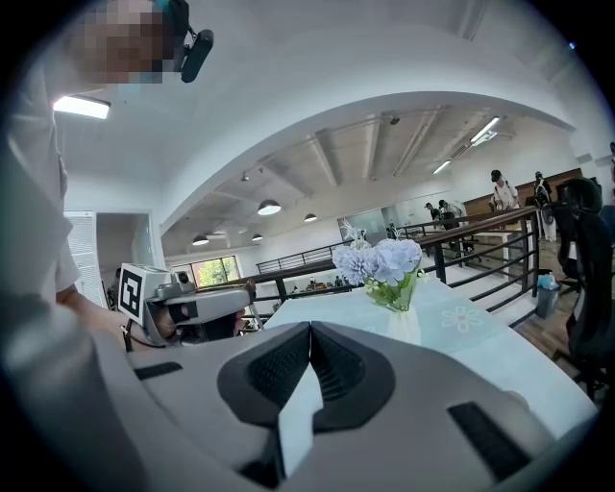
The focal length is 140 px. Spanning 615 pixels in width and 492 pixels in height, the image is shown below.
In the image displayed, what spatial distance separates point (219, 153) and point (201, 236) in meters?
4.224

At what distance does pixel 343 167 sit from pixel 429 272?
4.613m

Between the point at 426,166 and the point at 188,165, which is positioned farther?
the point at 426,166

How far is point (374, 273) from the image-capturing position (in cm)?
21.8

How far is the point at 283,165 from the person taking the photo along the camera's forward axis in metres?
3.661

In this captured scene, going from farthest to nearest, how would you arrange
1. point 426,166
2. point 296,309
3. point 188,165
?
point 426,166
point 188,165
point 296,309

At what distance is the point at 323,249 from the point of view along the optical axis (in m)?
5.958

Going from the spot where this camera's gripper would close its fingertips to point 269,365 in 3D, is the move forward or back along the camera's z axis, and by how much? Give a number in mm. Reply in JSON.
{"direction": "back", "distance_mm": 45}

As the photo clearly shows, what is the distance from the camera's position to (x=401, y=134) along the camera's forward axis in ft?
9.882

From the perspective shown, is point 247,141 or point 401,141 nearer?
point 247,141

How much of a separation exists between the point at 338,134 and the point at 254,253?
18.219 feet

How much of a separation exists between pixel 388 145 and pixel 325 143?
6.776ft

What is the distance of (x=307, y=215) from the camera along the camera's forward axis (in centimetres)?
575.2

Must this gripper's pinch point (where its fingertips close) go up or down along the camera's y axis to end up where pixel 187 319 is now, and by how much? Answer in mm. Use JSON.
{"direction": "down", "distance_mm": 41}

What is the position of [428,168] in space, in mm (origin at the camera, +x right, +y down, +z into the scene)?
(4874, -3225, 4545)

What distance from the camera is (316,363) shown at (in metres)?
0.093

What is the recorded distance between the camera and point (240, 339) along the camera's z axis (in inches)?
2.68

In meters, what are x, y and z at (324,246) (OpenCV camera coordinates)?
(0.616, -0.023, 5.924)

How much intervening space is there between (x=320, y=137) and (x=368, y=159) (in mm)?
2057

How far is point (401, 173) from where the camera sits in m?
5.113

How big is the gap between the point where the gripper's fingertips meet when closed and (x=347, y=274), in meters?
0.152

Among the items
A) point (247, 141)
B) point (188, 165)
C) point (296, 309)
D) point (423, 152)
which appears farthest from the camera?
point (423, 152)

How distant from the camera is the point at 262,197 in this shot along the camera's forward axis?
4.776 meters

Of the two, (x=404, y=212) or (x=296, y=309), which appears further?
(x=404, y=212)

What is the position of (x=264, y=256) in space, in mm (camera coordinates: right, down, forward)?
(-2021, 410, 6408)

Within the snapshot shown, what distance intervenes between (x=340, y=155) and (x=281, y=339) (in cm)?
479.2

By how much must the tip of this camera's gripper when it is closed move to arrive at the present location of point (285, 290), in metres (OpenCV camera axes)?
(-0.213, 0.357, 1.214)
